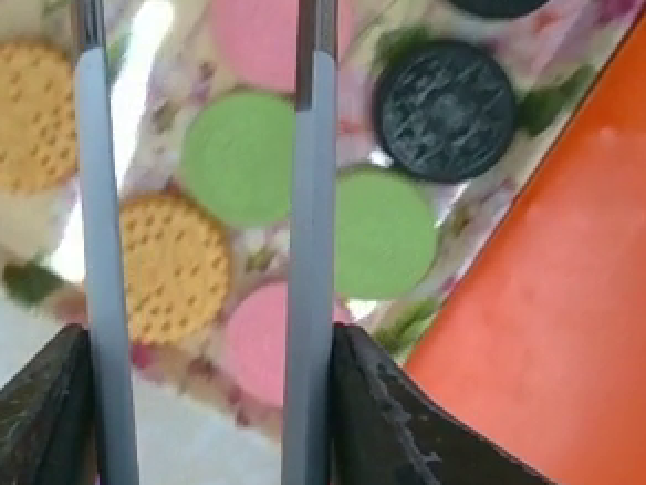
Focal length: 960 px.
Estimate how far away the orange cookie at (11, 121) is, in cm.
29.8
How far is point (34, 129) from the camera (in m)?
0.301
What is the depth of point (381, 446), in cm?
9.7
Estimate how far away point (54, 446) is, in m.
0.098
